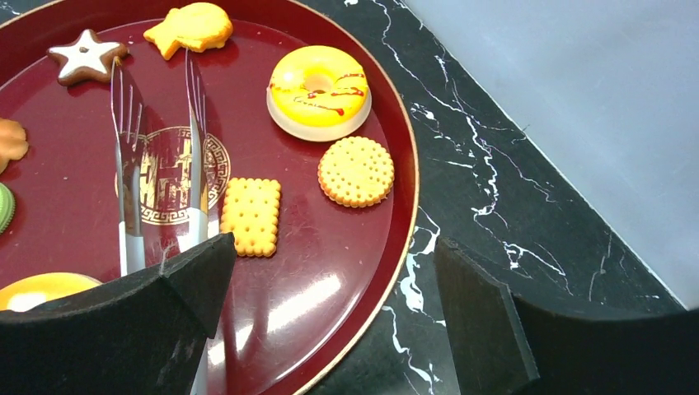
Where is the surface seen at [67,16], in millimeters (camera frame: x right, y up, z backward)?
(-199, 130, -249)

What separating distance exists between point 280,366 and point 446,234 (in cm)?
12.5

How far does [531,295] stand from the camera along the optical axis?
0.270 feet

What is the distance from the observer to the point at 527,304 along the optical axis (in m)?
0.07

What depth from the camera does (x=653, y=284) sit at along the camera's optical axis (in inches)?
8.88

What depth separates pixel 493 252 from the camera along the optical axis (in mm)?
226

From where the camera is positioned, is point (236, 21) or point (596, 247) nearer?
point (596, 247)

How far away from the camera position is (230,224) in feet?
0.67

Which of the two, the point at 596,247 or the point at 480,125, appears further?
the point at 480,125

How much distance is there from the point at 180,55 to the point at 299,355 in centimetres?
22.8

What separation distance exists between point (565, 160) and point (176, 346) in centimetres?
26.9

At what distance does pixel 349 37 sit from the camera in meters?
0.25

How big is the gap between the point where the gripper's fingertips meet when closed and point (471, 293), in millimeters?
63

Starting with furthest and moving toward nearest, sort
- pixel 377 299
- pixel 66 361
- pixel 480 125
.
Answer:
pixel 480 125, pixel 377 299, pixel 66 361

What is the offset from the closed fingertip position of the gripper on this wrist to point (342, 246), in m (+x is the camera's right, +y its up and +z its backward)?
(0.003, -0.010, -0.067)

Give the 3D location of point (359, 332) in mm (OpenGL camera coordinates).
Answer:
(5, -64, -173)

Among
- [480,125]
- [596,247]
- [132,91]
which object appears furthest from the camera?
[480,125]

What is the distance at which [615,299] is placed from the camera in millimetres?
219

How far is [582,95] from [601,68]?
2.2 cm

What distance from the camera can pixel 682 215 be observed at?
0.730 feet

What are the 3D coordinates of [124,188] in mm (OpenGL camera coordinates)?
(-115, 7, -181)

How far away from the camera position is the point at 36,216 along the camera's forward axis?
0.21 metres

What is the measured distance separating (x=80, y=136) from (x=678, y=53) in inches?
14.10

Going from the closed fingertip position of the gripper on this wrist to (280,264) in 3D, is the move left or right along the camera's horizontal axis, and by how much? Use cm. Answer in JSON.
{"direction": "left", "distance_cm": 3.3}

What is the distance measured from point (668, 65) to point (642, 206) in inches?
3.55

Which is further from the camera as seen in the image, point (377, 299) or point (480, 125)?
point (480, 125)

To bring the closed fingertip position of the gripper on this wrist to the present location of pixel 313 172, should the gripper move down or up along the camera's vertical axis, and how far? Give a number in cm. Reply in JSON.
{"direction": "up", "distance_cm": 3.6}
